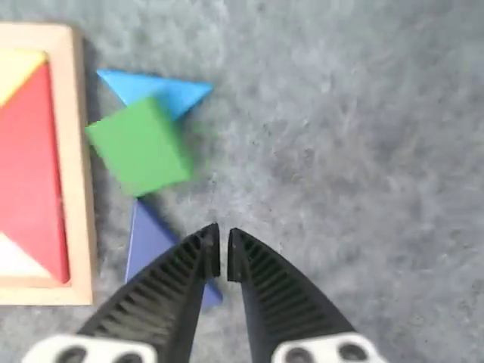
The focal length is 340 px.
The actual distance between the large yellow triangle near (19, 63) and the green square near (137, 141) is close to 0.05 m.
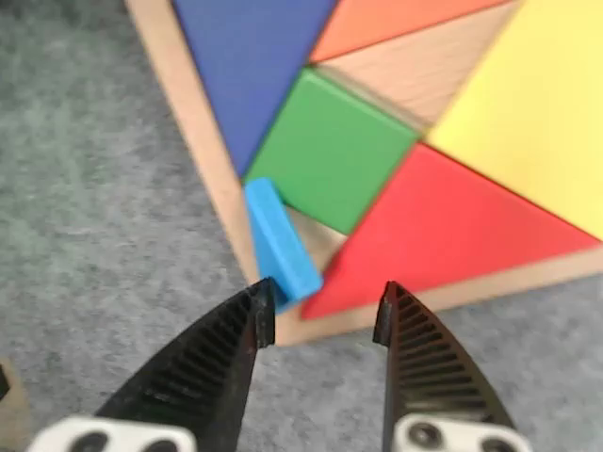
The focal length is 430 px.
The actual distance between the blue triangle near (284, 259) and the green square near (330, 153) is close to 0.03 m.
